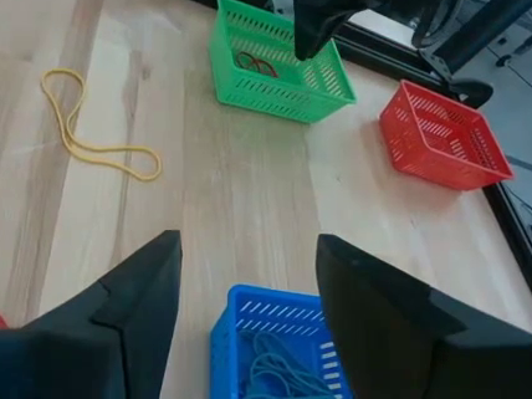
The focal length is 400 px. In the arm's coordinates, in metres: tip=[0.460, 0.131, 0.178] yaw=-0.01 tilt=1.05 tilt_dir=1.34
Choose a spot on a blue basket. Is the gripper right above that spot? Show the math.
Blue basket: pixel (280, 343)
Where the gripper would land: (124, 374)
Offset right in the picture: about 0.112 m
Offset up in the picture: about 0.028 m
Picture right, in the arm's axes = (cos(yaw), sin(yaw)) = (cos(-0.01), sin(-0.01)) = (1.000, -0.010)
Picture up, in the arm's axes = (-sin(yaw), cos(yaw)) = (0.010, 1.000)
Move = offset right * picture right + offset up * picture up = 0.112 * (1.000, -0.010) + 0.028 * (0.010, 1.000) = (0.112, 0.027) m
Goal = tip + move = (0.460, 0.131) + (0.112, 0.027) = (0.572, 0.158) m
Distance to move = sqrt(0.112^2 + 0.027^2) = 0.115 m
Lined up (within 0.02 m)? 0.115 >= 0.02, so no
